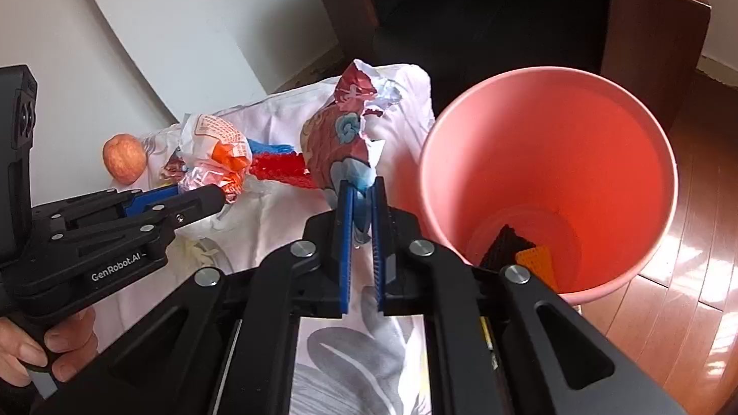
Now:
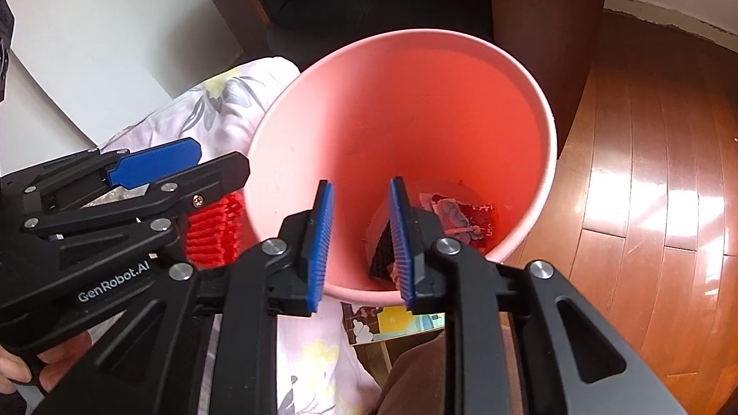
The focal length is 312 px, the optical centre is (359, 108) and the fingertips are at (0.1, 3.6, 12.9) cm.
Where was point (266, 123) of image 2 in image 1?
[435, 133]
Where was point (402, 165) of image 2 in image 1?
[512, 188]
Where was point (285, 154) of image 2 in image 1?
[442, 163]
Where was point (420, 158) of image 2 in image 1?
[532, 185]
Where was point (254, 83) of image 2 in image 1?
[401, 89]
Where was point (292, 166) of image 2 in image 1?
[443, 176]
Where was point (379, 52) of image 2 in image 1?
[532, 84]
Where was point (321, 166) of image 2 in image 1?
[457, 179]
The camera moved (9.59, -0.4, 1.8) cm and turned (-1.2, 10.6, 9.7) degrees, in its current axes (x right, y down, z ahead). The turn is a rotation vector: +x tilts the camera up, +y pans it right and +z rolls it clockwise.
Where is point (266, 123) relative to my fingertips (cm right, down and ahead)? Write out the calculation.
Match in image 1: (435, 133)
Lens distortion: small
Without the rotation = (435, 133) rotated by (1.2, -10.6, -9.7) degrees = (379, 118)
Parallax in x = 379 - 266 = 113 px
Pixels from centre = 379 - 359 = 20 px
Depth = (focal length × move right - pixels from centre × move ahead) / parallax = (312 × 9.59 - 20 × 1.8) / 113 = (2992.08 - 36) / 113 = 2956.08 / 113 = 26.2 cm
Right of the camera ≈ -8.0 cm
Down from the camera ≈ 1.3 cm
From the fingertips = (right, down, depth) - fingertips = (-8.0, 1.3, 26.2) - (0.1, 3.6, 12.9) = (-8.1, -2.3, 13.3) cm
Between the fingers? no
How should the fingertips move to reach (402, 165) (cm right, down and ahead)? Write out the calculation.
Match in image 1: (512, 188)
Lens distortion: too large to triangulate
Depth ≈ 38.9 cm
Right of the camera ≈ 5.5 cm
Down from the camera ≈ 7.2 cm
From the fingertips = (right, down, depth) - fingertips = (5.5, 7.2, 38.9) - (0.1, 3.6, 12.9) = (5.4, 3.6, 26.0) cm
Between the fingers? no
